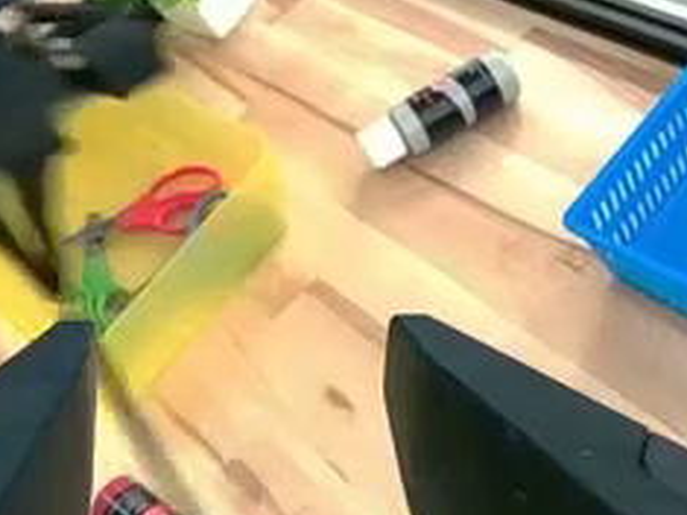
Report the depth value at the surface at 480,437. 9.1 centimeters.
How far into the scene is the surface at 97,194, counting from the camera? 68.4 centimeters.
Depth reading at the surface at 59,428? 7.9 centimeters.
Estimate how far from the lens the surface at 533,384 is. 9.2 centimeters.
